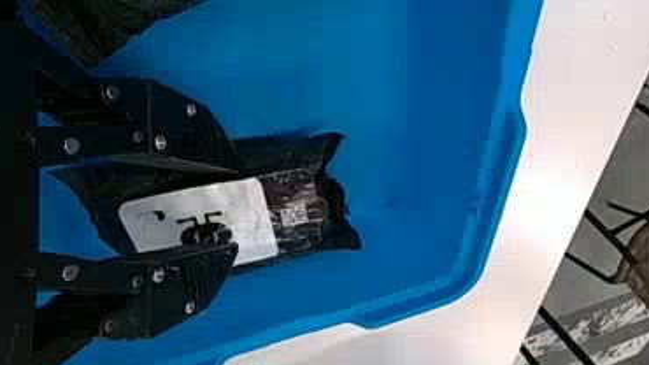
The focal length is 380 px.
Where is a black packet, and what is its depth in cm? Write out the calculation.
Location: (281, 162)
Endpoints: (97, 229), (343, 189)
Apparent size = √((343 - 97)² + (229 - 189)²) = 249 px
Real size ≈ 12.1 cm
Distance from the camera = focal length · real size / apparent size = 380 · 12.1 / 249 = 18.5 cm
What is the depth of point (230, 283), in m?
0.226
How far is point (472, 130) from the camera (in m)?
0.186
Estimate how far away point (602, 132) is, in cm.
31.5
